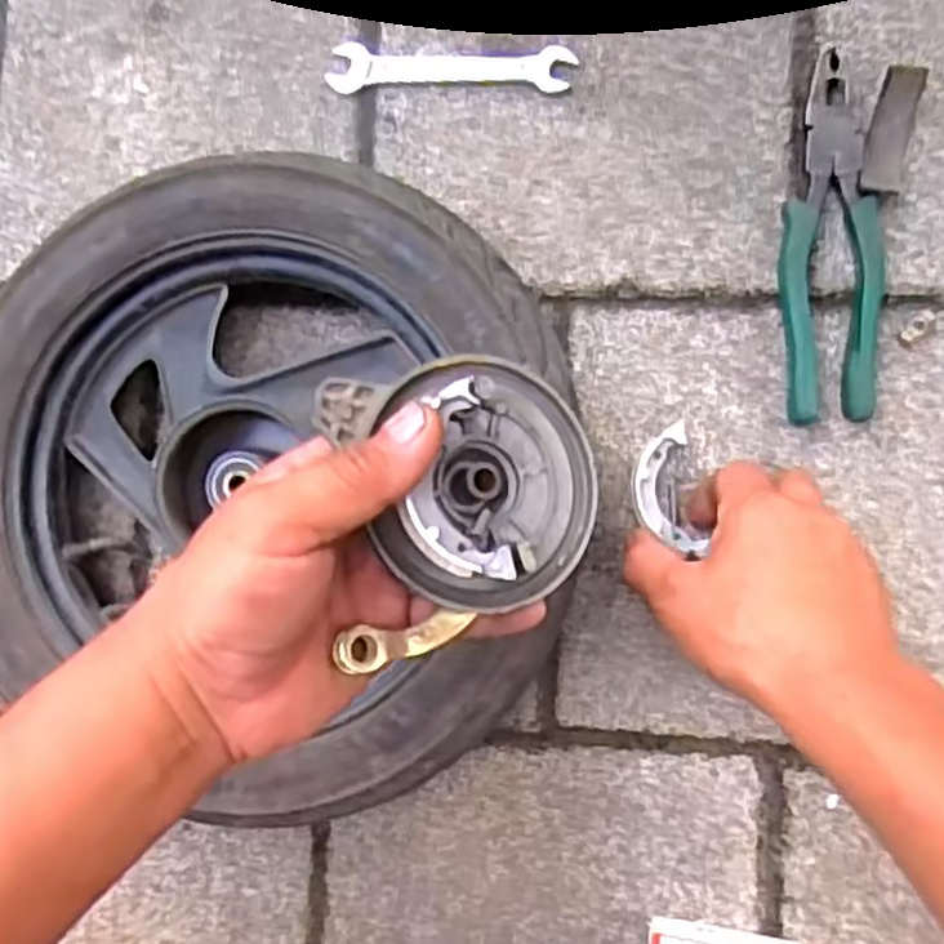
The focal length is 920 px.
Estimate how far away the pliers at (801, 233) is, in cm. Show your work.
Edges: (818, 58), (816, 420)
Real span across the view ≈ 19.5 cm
Apparent span = sqrt((818 - 816)^2 + (420 - 58)^2) = 362 px
Distance = focal length * real span / apparent span = 920 * 19.5 / 362 = 49.6 cm
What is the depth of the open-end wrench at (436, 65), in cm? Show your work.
Edges: (334, 57), (578, 59)
Real span across the view ≈ 14.3 cm
Apparent span = sqrt((578 - 334)^2 + (59 - 57)^2) = 244 px
Distance = focal length * real span / apparent span = 920 * 14.3 / 244 = 53.9 cm
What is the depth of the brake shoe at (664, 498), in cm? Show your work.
Edges: (667, 426), (698, 559)
Real span across the view ≈ 7.3 cm
Apparent span = sqrt((698 - 667)^2 + (559 - 426)^2) = 137 px
Distance = focal length * real span / apparent span = 920 * 7.3 / 137 = 49.0 cm
